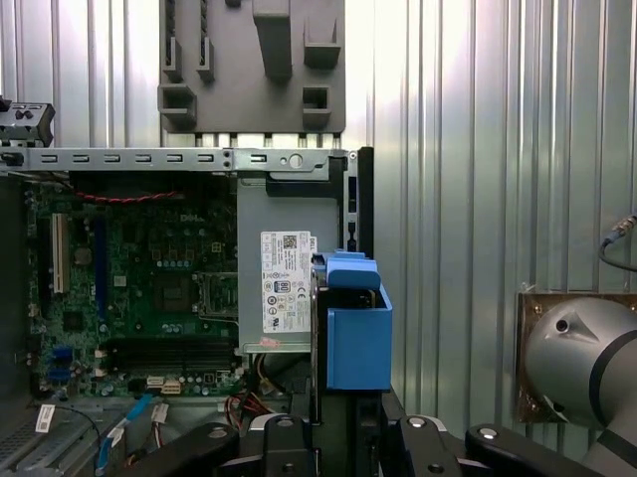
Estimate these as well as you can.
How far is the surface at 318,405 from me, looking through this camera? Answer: 12.4 centimetres.
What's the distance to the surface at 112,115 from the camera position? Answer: 44.5 centimetres.
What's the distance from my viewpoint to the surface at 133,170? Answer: 27.7 centimetres.
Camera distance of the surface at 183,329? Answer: 43.6 centimetres.
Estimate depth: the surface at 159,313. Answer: 43.4 centimetres.
